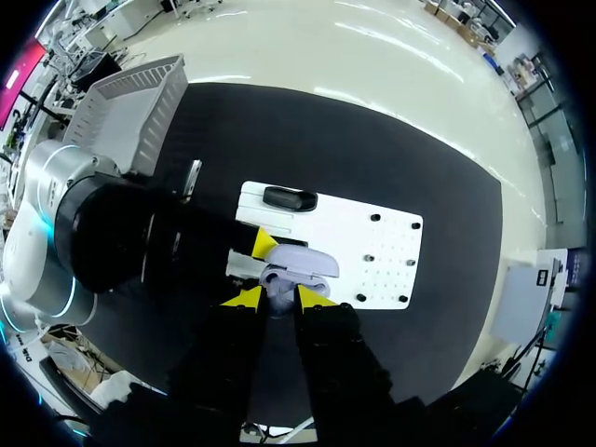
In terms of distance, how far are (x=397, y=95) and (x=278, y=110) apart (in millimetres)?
267

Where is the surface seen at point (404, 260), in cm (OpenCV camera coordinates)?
(18.7, 6.8, 27.0)

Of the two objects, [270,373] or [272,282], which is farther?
[270,373]

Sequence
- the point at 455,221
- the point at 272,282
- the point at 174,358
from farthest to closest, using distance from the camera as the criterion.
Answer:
the point at 455,221
the point at 174,358
the point at 272,282

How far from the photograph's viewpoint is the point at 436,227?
0.284m

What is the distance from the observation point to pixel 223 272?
26.2cm

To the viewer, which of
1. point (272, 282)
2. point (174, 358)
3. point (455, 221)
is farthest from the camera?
point (455, 221)

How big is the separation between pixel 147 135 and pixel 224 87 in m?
0.170

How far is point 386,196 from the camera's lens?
0.285m

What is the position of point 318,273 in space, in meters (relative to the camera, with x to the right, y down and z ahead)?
(0.020, 0.035, 0.119)

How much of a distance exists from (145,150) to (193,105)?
0.125 metres

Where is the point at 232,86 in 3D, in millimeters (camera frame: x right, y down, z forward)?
(-103, -247, 300)

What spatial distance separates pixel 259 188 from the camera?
0.273 meters

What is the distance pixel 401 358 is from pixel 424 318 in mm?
90

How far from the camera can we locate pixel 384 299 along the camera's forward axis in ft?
0.861

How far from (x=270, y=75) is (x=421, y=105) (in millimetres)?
343

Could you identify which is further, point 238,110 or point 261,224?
point 238,110

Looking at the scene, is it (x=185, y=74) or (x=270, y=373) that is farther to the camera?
(x=185, y=74)

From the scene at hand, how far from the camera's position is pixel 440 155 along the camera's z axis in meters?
0.302

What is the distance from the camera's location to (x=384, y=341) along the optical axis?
0.260m

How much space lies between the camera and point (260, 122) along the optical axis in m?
0.292

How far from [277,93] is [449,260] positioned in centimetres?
44.9

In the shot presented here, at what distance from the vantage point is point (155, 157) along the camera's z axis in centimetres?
27.1
